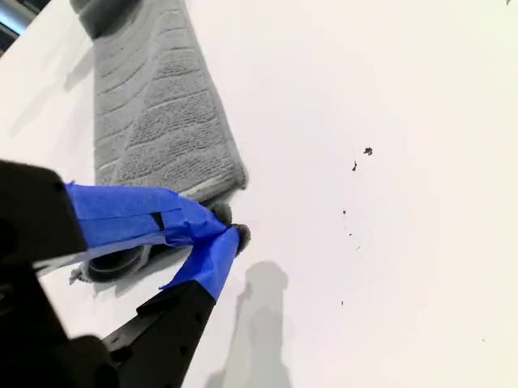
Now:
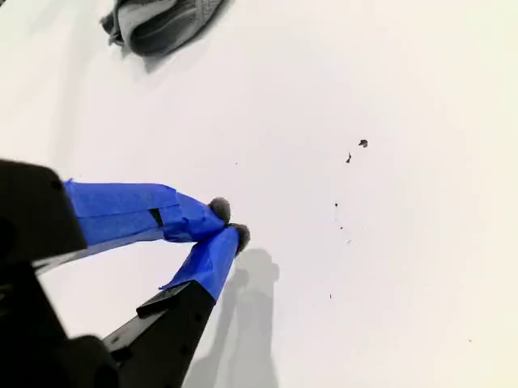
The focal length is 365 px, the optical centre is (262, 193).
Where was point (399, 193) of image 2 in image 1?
[405, 197]
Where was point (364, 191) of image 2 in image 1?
[370, 197]
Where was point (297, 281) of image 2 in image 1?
[306, 289]
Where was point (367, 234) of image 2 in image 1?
[375, 239]
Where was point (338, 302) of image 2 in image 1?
[348, 308]
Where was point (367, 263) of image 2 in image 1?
[376, 268]
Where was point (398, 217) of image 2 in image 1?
[405, 220]
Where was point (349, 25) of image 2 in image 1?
[350, 41]
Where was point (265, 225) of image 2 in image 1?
[273, 234]
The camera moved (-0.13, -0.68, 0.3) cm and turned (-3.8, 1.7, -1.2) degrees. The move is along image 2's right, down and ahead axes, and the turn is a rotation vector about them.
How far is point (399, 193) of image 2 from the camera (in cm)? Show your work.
In image 1: (405, 197)
Lens distortion: small
With the camera's turn undone = (405, 197) rotated by (3.8, -1.7, 1.2) degrees = (393, 176)
Parallax in y = 176 − 193 = -17 px
Pixels from centre = 176 − 193 = -17 px
Depth = (focal length × move down − pixels from centre × move ahead) / parallax = (365 × (-0.68) − (-17) × 0.3) / (-17) = (-248.2 − (-5.1)) / (-17) = -243.1 / (-17) = 14.3 cm
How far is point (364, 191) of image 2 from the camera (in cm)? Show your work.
In image 1: (370, 197)
Lens distortion: small
With the camera's turn undone = (370, 197) rotated by (3.8, -1.7, 1.2) degrees = (359, 175)
Parallax in y = 175 − 191 = -16 px
Pixels from centre = 175 − 193 = -18 px
Depth = (focal length × move down − pixels from centre × move ahead) / parallax = (365 × (-0.68) − (-18) × 0.3) / (-16) = (-248.2 − (-5.4)) / (-16) = -242.8 / (-16) = 15.2 cm
